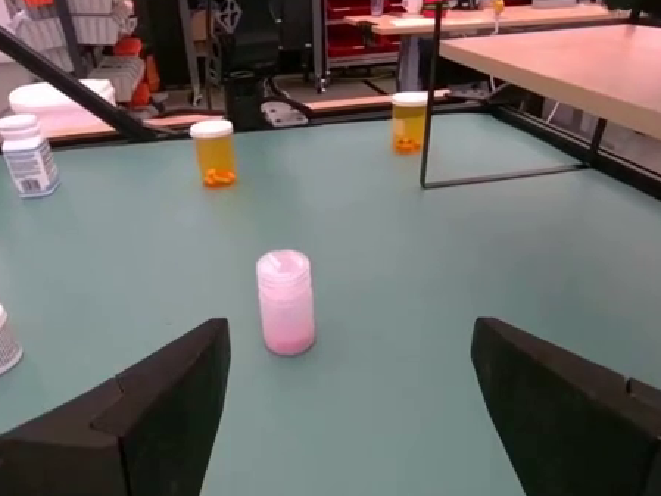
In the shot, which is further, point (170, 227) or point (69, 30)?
point (69, 30)

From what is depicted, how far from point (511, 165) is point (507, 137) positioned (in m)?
0.10

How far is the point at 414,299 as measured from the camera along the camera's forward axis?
34.9cm

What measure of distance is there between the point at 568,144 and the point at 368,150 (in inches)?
9.42

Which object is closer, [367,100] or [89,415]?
[89,415]

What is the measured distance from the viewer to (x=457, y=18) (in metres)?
2.49

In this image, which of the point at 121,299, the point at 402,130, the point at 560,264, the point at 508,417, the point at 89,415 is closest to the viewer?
the point at 89,415

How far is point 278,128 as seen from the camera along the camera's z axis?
2.242 ft

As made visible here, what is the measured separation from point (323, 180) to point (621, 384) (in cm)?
47.5

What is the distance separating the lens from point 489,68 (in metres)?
0.37

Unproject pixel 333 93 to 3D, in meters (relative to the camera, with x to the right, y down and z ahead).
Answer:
(0.016, -1.137, 3.530)

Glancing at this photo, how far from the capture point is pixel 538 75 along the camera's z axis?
314 mm

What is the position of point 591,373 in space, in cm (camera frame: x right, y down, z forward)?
(4.2, 2.0, 7.8)

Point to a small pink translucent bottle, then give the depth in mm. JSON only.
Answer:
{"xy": [283, 302], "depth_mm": 280}

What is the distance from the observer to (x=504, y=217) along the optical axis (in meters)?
0.46

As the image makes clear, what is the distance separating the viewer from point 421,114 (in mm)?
587

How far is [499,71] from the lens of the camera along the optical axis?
35.4 centimetres

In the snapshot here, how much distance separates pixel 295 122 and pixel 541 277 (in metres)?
0.42
